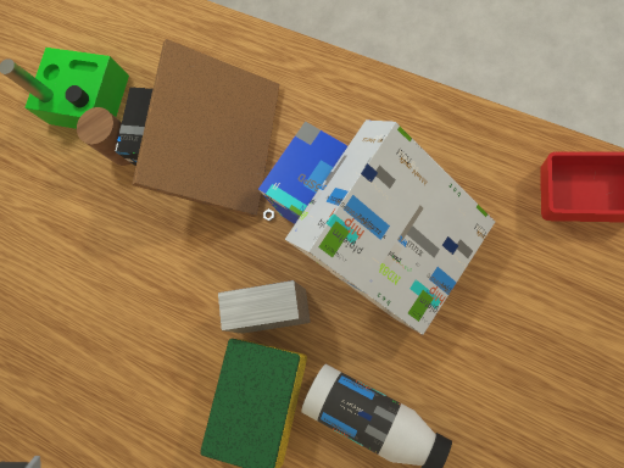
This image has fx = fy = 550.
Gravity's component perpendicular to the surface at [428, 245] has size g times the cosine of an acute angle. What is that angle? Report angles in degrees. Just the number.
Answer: 44
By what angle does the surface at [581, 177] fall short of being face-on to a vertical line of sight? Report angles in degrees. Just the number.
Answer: 0
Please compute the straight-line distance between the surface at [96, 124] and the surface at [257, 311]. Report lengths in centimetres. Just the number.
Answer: 23.5
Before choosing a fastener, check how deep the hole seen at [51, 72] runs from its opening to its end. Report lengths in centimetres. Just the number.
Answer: 0.8
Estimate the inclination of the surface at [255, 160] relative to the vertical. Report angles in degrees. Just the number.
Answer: 50
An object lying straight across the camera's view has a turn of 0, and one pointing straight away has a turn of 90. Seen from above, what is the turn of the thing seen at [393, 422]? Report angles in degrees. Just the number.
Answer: 27
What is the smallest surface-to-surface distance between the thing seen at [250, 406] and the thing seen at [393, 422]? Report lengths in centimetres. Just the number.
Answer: 1.0
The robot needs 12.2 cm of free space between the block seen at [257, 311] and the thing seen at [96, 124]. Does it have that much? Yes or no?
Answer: Yes.
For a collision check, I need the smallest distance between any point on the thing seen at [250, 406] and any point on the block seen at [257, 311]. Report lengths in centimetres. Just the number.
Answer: 0.6
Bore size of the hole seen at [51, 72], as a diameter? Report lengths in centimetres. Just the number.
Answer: 1.8
